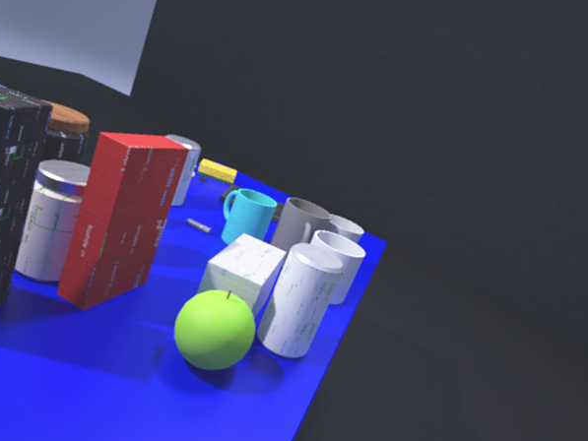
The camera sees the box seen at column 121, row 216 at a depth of forty-two centimetres.
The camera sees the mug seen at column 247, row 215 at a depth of seventy-one centimetres.
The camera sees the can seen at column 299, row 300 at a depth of forty-six centimetres.
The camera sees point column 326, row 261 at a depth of forty-seven centimetres.
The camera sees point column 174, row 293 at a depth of fifty-three centimetres.
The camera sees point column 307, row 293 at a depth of forty-six centimetres.
